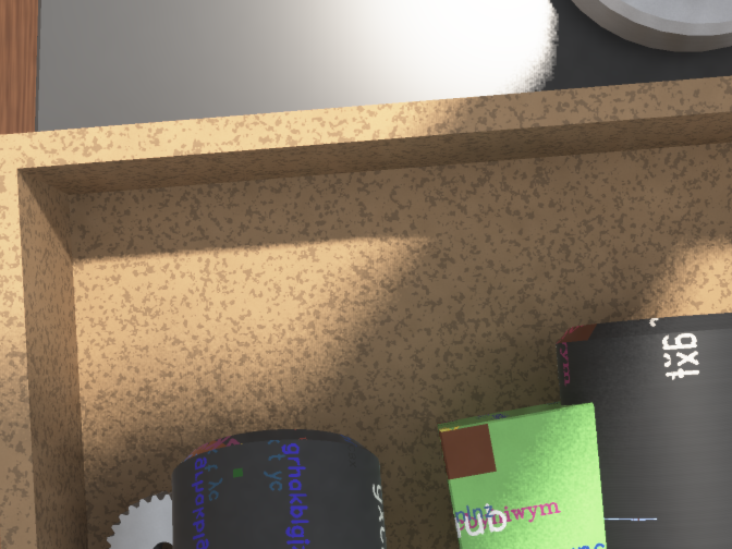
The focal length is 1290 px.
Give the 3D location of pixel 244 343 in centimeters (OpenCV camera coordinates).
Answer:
(-5.2, 3.0, 55.7)

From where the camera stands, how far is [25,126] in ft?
4.44

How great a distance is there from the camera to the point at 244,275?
55.9cm

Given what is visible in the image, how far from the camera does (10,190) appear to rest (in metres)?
0.49

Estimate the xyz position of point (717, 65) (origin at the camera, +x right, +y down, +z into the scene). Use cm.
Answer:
(15.3, -9.1, 56.0)

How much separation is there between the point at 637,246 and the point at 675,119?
7.8 centimetres

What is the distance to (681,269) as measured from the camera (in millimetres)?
551

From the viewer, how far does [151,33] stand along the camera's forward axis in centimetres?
57.3

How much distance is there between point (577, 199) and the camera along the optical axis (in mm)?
555

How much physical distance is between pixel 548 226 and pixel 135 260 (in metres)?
0.18

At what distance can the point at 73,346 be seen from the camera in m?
0.55

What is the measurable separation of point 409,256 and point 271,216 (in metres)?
0.06

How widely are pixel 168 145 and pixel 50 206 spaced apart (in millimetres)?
74

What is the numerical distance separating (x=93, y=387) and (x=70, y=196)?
0.08m

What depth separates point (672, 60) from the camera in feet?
1.84

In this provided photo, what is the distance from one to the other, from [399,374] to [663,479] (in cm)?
13.4

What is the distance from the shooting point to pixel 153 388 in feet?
1.83

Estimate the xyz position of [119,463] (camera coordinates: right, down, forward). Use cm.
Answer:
(-10.6, 8.1, 55.5)
